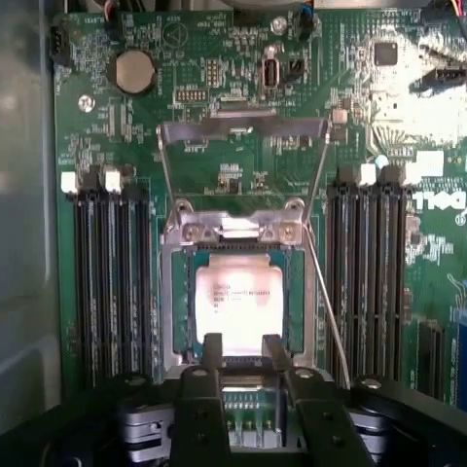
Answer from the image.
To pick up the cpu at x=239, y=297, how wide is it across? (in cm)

4.3

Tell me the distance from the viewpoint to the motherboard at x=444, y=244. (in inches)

7.4

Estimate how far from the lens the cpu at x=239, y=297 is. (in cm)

18.4

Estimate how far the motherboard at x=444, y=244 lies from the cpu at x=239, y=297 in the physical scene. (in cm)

10.5

